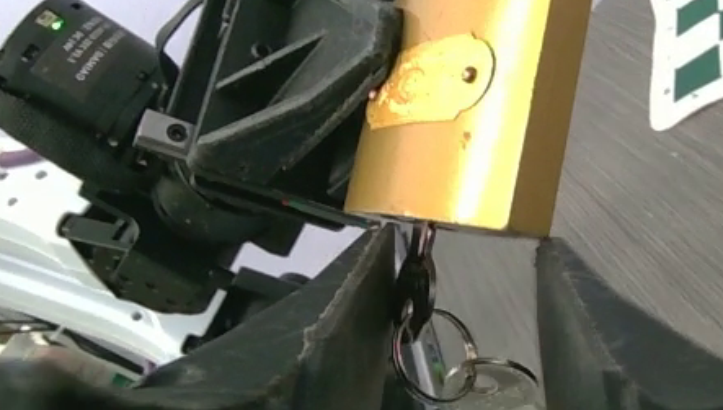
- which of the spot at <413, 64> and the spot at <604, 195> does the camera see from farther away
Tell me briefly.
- The spot at <604, 195> is farther.
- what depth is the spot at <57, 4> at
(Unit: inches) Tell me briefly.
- Its depth is about 11.4 in.
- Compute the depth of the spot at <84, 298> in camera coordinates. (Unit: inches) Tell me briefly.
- It's roughly 17.8 in from the lens.
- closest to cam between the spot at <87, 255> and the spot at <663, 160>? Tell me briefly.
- I'd say the spot at <87, 255>.
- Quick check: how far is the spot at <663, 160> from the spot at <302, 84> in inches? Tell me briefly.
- It's about 12.5 in.
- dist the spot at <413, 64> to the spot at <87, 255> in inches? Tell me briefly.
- Estimated: 10.6 in.
